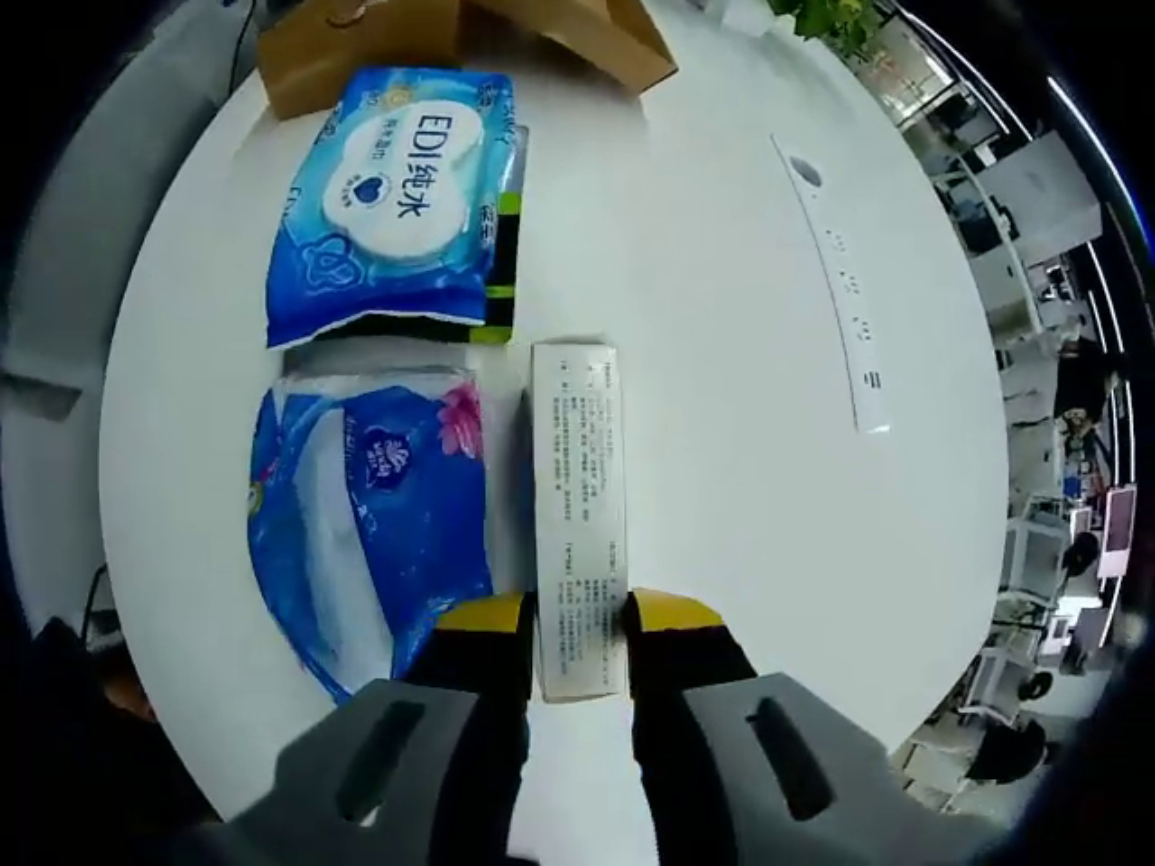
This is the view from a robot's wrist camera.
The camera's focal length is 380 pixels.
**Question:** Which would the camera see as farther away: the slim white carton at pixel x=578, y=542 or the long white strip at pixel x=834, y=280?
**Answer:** The long white strip.

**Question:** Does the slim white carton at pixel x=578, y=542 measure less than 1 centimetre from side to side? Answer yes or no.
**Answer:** No.

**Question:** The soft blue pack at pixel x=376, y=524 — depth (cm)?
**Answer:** Approximately 9.8 centimetres.

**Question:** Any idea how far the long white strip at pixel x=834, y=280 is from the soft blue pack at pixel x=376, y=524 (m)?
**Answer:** Approximately 0.331 metres.

